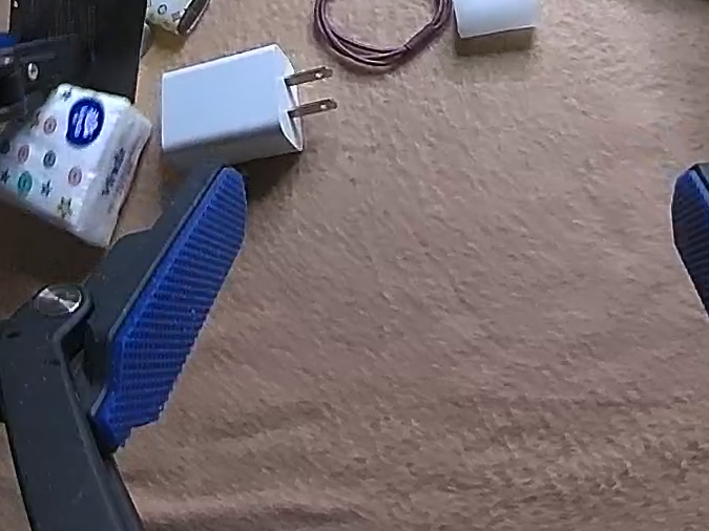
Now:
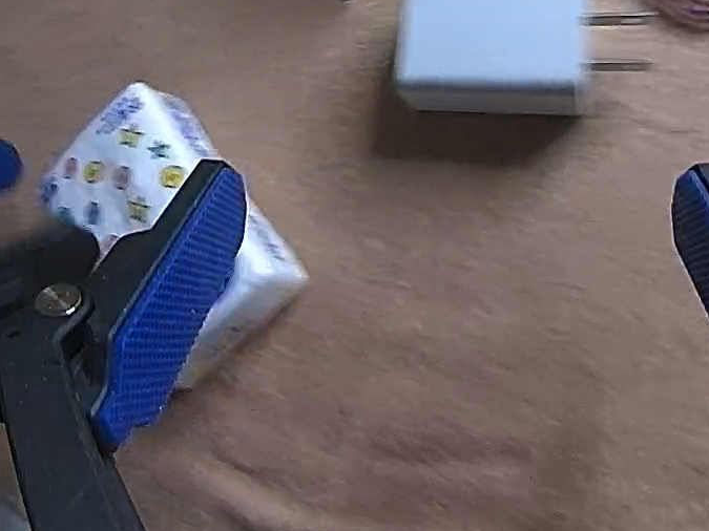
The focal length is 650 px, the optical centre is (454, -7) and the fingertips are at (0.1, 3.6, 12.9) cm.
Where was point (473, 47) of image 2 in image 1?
[208, 116]
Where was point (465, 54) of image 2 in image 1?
[203, 121]
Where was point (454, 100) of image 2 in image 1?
[203, 156]
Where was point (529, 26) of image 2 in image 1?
[246, 92]
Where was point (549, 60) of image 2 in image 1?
[255, 112]
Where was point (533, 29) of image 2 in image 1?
[248, 93]
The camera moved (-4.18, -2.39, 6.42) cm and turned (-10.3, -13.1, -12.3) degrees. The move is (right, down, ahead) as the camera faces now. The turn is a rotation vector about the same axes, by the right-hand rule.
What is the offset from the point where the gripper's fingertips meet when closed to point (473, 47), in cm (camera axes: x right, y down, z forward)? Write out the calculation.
Same point in image 1: (208, 116)
Lens distortion: too large to triangulate
Depth by eye ≈ 15.7 cm
Right of the camera = (x − centre x) × depth / focal length = (473 − 454) × 15.7 / 650 = 0.5 cm
Down from the camera = (y − centre y) × depth / focal length = (47 − (-7)) × 15.7 / 650 = 1.3 cm
Offset = (right, down, depth) − fingertips = (0.5, 1.3, 15.7) − (0.1, 3.6, 12.9) = (0.4, -2.3, 2.8) cm
If I closed now, would that point be between the fingertips? no
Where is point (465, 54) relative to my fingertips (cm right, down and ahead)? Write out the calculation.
Same point in image 1: (203, 121)
Lens distortion: too large to triangulate
Depth by eye ≈ 15.6 cm
Right of the camera = (x − centre x) × depth / focal length = (465 − 454) × 15.6 / 650 = 0.3 cm
Down from the camera = (y − centre y) × depth / focal length = (54 − (-7)) × 15.6 / 650 = 1.5 cm
Offset = (right, down, depth) − fingertips = (0.3, 1.5, 15.6) − (0.1, 3.6, 12.9) = (0.2, -2.1, 2.7) cm
If I closed now, would that point be between the fingertips? no
